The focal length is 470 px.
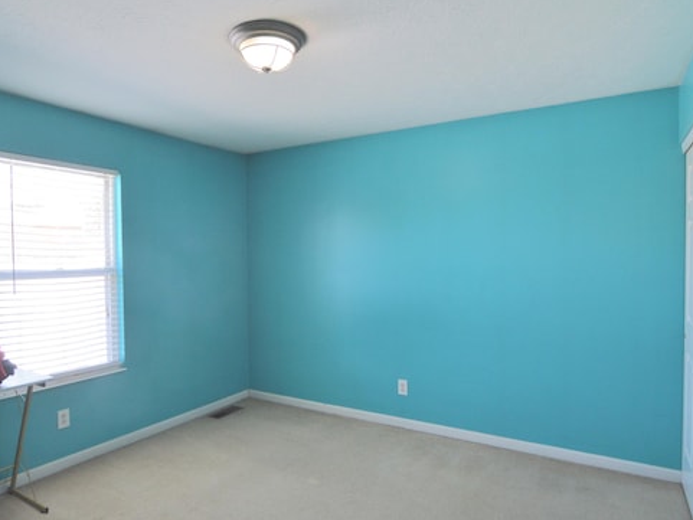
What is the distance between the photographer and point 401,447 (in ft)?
11.4

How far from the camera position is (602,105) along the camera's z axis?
3.16 metres

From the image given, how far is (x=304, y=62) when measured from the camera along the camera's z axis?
2.49 meters

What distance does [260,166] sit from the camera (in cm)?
461

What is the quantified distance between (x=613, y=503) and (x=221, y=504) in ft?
7.27

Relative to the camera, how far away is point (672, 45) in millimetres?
2402

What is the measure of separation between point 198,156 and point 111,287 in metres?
1.39

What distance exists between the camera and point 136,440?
350 cm

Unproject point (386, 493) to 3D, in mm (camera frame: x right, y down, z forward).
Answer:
(237, 1392, 2780)

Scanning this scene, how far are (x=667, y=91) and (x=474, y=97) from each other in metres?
1.12

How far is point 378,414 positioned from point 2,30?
11.6 ft

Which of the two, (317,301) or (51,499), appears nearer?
(51,499)

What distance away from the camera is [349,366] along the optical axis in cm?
414

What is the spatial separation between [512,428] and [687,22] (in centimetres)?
261

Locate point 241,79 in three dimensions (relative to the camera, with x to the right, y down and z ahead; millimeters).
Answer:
(-605, -1026, 2701)

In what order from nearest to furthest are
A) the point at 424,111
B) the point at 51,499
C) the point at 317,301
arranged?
the point at 51,499
the point at 424,111
the point at 317,301

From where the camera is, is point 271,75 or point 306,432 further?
point 306,432

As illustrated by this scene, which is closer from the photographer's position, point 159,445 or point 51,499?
point 51,499

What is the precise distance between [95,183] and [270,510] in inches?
98.8

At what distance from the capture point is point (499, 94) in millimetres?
3063

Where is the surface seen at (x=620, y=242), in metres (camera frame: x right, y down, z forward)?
(1.74, -0.11, 3.11)

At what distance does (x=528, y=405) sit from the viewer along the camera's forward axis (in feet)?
11.1

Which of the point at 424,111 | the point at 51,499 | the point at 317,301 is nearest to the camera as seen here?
the point at 51,499
